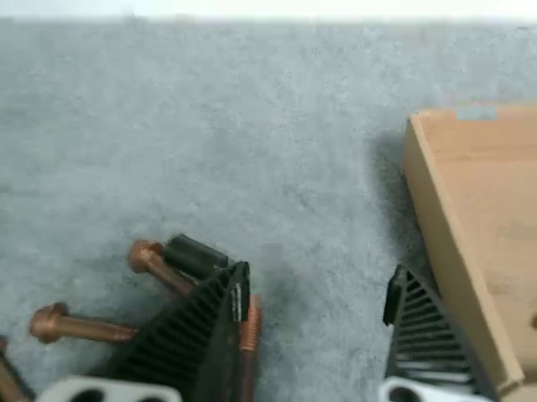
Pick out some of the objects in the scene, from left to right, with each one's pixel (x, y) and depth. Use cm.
- copper bolt: [49, 323], 18.6 cm
- copper bolt: [143, 255], 20.9 cm
- black cylinder: [196, 260], 20.1 cm
- copper bolt: [251, 329], 18.4 cm
- cardboard box: [471, 173], 24.3 cm

